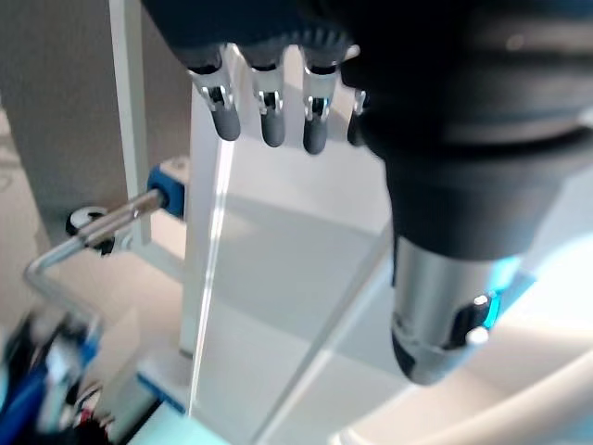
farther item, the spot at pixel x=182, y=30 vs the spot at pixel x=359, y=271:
the spot at pixel x=359, y=271
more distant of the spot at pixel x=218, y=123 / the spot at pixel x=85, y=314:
the spot at pixel x=85, y=314
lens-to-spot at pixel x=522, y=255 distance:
6.1 cm
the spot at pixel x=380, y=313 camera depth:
19.8 cm
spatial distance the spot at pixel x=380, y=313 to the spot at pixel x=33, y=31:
62.9 cm
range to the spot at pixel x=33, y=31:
43.0 cm
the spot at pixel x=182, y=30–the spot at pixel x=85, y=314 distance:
18.7 cm
